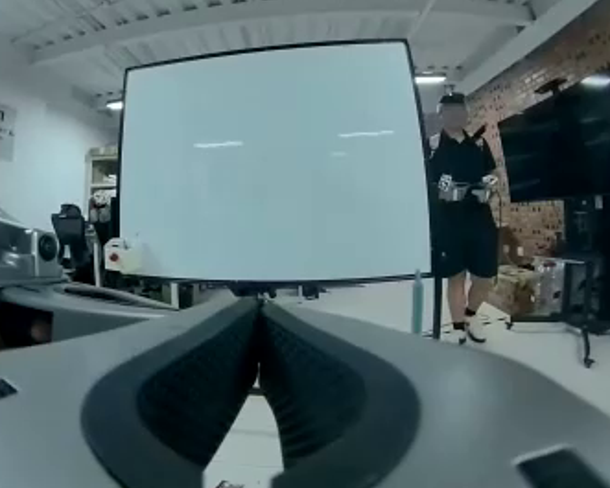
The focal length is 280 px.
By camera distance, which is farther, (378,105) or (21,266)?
(378,105)

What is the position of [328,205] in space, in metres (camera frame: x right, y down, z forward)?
(0.082, -0.127, 0.938)

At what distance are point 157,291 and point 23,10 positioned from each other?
3234 millimetres

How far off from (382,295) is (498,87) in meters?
2.728

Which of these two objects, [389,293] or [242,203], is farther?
[389,293]

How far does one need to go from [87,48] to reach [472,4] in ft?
12.209

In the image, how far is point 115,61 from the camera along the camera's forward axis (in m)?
2.208

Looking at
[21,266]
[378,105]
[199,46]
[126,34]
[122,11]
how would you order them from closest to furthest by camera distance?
1. [21,266]
2. [378,105]
3. [122,11]
4. [126,34]
5. [199,46]

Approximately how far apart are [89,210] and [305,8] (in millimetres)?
2587

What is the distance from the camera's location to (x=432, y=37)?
2.460 m

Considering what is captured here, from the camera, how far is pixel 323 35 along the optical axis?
7.654 ft

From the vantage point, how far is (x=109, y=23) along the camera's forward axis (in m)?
1.617

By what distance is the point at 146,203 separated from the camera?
0.927 meters

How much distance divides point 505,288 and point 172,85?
292.4 cm

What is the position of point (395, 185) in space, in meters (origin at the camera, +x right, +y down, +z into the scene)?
(0.313, -0.191, 0.934)

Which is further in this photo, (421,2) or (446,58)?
(446,58)

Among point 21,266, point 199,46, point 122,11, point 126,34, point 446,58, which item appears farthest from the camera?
point 446,58

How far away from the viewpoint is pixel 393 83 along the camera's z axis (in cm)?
87.9

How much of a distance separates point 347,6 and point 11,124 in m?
3.521

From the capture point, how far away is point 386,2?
5.772 ft

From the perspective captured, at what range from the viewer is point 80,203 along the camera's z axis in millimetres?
2983

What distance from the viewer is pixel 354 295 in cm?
321.6

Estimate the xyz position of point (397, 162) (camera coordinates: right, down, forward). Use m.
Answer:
(0.323, -0.265, 0.922)
